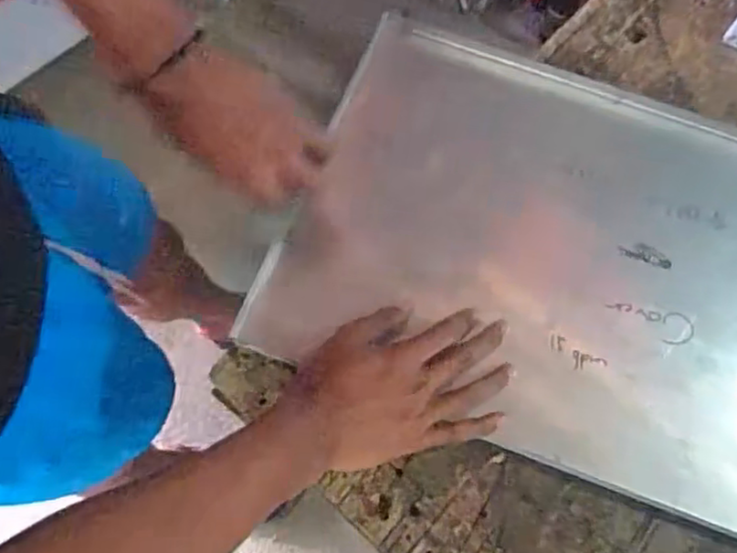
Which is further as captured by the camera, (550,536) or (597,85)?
(597,85)

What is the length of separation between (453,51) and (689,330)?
1.109 feet

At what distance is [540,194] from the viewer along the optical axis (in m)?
0.58

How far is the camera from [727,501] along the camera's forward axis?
47.5 cm

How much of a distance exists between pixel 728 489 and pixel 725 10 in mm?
478

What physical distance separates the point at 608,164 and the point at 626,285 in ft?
0.39

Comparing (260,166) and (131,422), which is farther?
(131,422)

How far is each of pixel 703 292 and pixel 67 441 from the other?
1.823ft

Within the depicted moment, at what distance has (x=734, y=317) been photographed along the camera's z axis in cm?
53.0

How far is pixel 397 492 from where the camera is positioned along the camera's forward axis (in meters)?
0.48

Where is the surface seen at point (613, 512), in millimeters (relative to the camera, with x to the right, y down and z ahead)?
(183, 176, 479)

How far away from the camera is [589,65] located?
625 millimetres

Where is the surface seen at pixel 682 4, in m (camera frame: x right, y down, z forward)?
(0.334, -0.290, 0.668)

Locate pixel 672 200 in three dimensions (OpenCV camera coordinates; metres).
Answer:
(0.273, -0.068, 0.567)

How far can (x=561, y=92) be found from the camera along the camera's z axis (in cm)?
61.4

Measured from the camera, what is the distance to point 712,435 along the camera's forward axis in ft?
1.63

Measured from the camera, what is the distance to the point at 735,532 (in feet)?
1.54

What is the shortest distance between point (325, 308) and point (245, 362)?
0.08m

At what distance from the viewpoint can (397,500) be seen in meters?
0.48

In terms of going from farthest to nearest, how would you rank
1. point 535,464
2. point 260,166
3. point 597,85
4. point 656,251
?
point 597,85
point 656,251
point 535,464
point 260,166

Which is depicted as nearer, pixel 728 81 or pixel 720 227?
pixel 720 227

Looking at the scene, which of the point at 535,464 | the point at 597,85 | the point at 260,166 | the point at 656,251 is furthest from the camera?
the point at 597,85

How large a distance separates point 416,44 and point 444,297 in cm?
25.9
